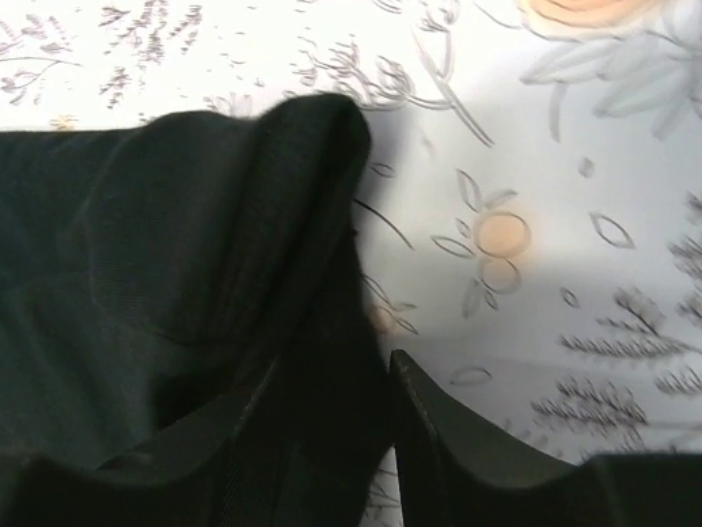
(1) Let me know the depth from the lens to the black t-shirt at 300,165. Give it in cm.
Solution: 13.1 centimeters.
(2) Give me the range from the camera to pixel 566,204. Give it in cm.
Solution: 12.1 centimeters.
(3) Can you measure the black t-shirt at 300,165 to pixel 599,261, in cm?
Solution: 7.2 centimeters.
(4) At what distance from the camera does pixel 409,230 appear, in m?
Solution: 0.142 meters.
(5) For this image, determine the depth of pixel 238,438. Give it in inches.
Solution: 3.3 inches.
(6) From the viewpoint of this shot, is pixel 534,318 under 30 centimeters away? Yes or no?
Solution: Yes.
